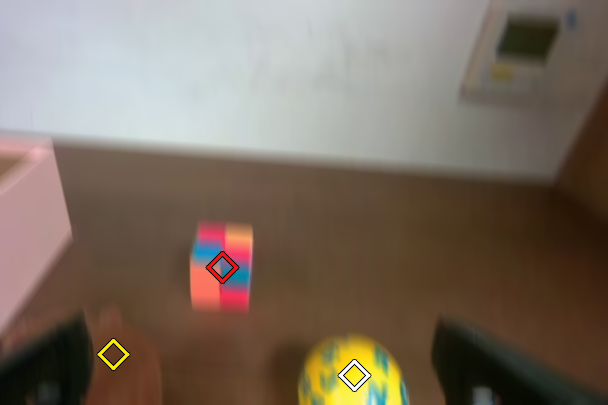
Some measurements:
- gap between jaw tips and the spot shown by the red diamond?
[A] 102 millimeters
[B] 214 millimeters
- B
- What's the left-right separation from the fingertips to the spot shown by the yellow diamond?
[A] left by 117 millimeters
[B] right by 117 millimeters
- A
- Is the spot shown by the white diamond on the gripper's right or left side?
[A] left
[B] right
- B
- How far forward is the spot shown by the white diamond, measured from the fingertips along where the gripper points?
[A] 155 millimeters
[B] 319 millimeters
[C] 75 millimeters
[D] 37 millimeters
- C
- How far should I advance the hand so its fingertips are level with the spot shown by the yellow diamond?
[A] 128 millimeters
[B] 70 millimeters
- A
